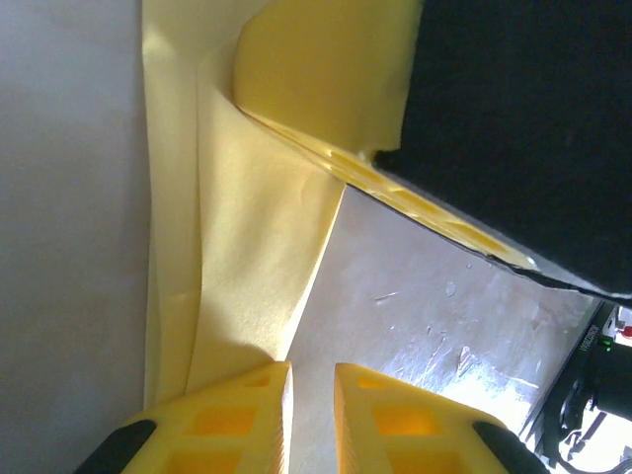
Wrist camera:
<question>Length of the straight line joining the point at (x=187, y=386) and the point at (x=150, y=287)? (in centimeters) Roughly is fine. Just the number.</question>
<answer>2</answer>
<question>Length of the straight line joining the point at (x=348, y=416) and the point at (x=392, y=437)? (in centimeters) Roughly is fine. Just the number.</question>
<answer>1</answer>
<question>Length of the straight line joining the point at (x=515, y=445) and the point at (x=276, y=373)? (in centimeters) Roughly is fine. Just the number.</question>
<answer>5</answer>
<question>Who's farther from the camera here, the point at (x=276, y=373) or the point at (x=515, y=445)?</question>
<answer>point at (x=276, y=373)</answer>
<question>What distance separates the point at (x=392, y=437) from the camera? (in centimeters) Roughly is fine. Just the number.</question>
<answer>6</answer>
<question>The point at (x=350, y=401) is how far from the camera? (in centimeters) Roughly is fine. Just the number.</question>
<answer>7</answer>
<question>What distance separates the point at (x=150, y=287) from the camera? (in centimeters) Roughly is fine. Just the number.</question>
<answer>7</answer>
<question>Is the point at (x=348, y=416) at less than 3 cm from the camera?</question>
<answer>no</answer>
